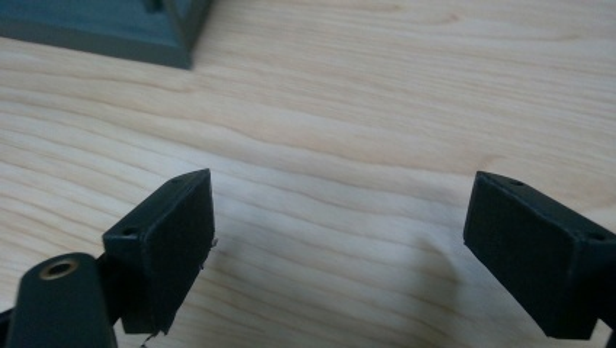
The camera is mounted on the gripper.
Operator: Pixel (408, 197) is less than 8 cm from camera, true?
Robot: no
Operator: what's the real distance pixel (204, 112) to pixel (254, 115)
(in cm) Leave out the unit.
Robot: 2.2
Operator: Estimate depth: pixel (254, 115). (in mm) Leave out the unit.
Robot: 137
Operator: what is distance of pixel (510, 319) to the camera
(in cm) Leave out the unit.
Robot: 9.8
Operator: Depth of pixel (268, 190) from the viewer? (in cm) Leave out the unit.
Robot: 11.8
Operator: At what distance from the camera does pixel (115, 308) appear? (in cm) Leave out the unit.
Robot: 6.2
